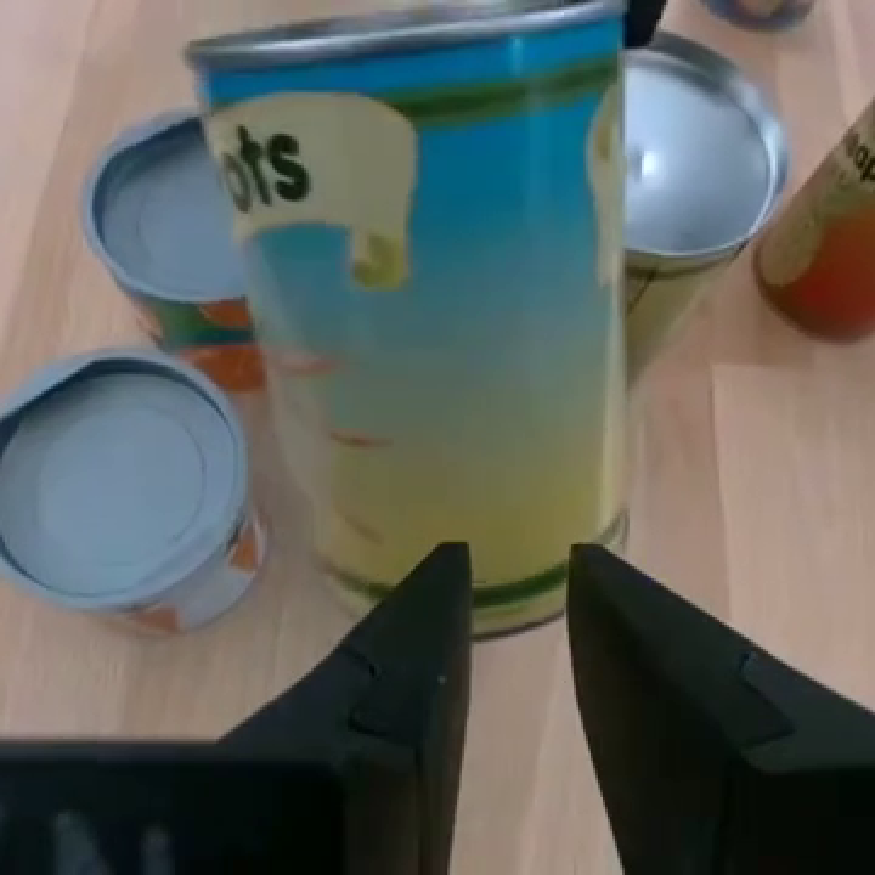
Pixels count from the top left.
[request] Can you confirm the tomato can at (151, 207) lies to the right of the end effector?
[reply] No.
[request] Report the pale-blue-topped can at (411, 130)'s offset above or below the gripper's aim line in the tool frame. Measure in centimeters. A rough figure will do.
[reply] It's 6 centimeters up in the gripper's frame.
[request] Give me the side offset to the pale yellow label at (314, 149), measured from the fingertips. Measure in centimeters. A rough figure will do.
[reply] 3 centimeters left.
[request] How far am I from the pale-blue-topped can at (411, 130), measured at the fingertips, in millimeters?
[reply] Around 59 millimeters.
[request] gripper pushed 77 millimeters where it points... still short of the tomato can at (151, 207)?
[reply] Yes.
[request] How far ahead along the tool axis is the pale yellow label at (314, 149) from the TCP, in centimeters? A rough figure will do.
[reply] Around 1 centimeter.
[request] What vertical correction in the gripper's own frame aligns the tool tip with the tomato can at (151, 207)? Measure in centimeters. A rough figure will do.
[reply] The gripper should go 4 centimeters up.
